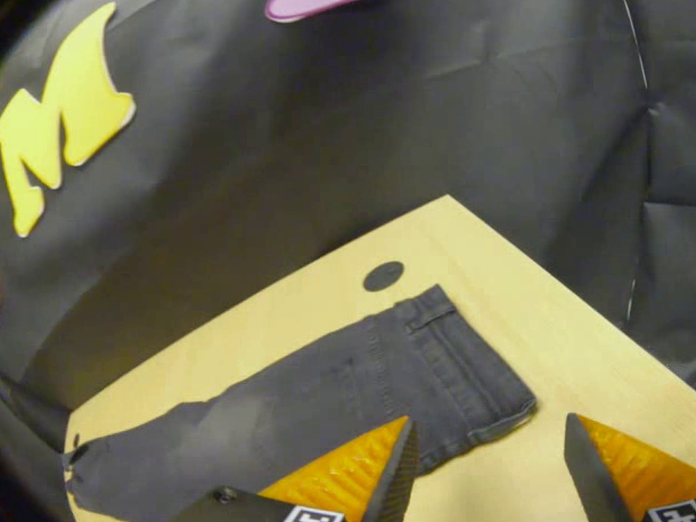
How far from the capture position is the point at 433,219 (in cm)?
49.5

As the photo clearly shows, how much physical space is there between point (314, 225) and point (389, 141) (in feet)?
0.567

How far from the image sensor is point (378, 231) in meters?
0.548

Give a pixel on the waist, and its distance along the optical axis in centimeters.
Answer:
(451, 358), 24.2 centimeters

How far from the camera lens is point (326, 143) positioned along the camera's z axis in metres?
0.483

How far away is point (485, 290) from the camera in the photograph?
30.5 centimetres

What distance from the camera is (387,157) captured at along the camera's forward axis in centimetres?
51.2

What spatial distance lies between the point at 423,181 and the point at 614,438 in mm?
497

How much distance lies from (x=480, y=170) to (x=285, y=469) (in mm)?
503

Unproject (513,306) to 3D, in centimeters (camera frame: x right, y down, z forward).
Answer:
(13.1, 4.2, 26.9)

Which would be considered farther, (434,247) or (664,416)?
(434,247)

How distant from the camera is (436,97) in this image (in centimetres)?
46.8

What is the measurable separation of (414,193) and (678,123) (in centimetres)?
45.5

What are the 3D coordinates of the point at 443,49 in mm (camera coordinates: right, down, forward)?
(103, -341, 430)

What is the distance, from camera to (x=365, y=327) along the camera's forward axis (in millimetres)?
329

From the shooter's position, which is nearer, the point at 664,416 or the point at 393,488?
the point at 393,488

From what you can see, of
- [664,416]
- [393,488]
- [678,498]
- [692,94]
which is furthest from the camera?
[692,94]

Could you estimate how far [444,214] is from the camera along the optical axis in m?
0.489
